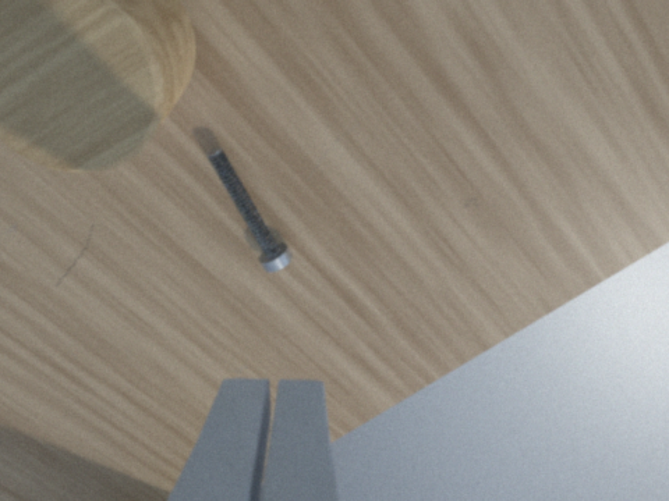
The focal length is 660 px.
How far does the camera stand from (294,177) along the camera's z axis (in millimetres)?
149

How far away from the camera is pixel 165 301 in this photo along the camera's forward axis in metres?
0.167

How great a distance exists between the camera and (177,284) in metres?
0.165

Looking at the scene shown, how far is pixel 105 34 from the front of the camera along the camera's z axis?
105 mm

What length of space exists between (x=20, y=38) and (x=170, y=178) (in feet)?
0.161

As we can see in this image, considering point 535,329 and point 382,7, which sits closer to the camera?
point 382,7

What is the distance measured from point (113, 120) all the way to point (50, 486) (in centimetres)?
13.9

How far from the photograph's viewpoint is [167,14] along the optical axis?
120 millimetres

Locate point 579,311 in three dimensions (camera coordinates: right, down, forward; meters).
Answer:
(0.063, 0.016, 0.168)

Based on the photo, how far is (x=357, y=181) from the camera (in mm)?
149

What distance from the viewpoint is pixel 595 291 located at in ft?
0.541

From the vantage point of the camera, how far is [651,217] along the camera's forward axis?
153 millimetres

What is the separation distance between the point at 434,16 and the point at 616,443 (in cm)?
13.7

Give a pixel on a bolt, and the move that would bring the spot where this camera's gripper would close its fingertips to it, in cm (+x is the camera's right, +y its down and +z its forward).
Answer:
(250, 213), offset (-1.0, -3.0, 4.9)

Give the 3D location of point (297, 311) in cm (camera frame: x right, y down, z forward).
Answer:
(-0.9, 1.5, 16.8)
